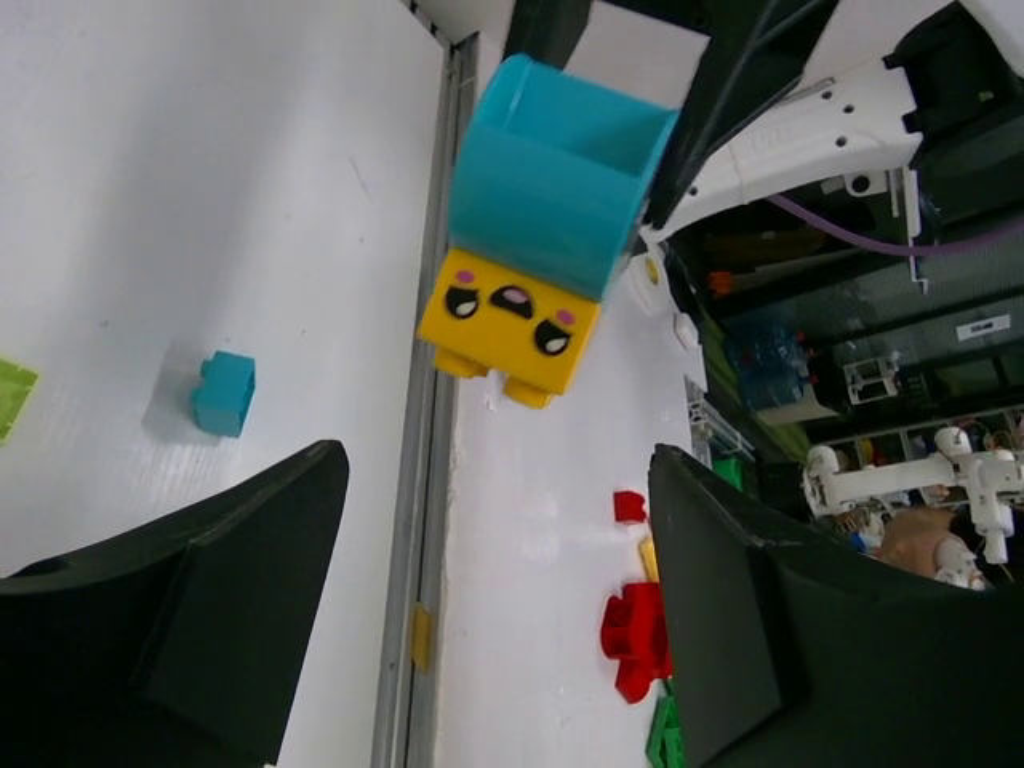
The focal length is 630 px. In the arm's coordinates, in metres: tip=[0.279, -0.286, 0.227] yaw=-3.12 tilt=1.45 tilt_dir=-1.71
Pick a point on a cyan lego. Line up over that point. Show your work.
Cyan lego: pixel (221, 399)
Going straight down, the gripper lands at: (107, 572)
Offset right in the picture ≈ 0.016 m
Offset up in the picture ≈ 0.081 m
Picture right, in the arm's axes = (cos(yaw), sin(yaw)) = (cos(-3.12), sin(-3.12)) = (-1.000, -0.022)
Picture up, in the arm's axes = (-sin(yaw), cos(yaw)) = (0.022, -1.000)
Move = offset right × picture right + offset up × picture up = 0.016 × (-1.000, -0.022) + 0.081 × (0.022, -1.000) = (-0.014, -0.081) m
Target = tip + move = (0.279, -0.286) + (-0.014, -0.081) = (0.265, -0.367) m
Length of the move = √((-0.014)² + (-0.081)²) = 0.082 m
Already lined up (within 0.02 m)? 0.082 ≥ 0.02, so no
